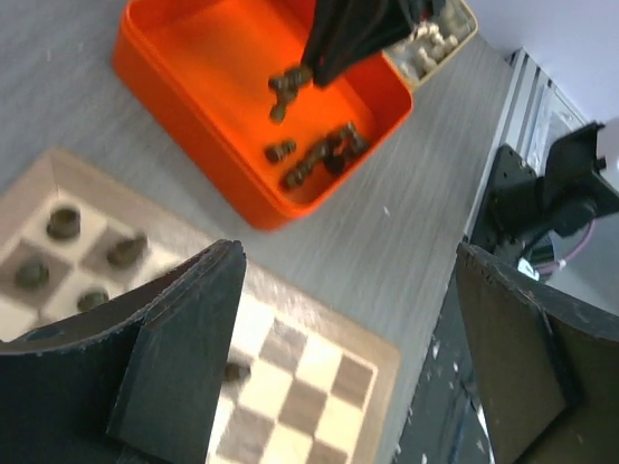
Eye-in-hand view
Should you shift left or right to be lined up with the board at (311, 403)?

left

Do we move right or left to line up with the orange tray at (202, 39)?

left

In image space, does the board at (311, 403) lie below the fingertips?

yes

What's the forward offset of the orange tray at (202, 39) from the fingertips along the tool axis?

0.253 metres

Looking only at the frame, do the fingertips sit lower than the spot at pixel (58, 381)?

no

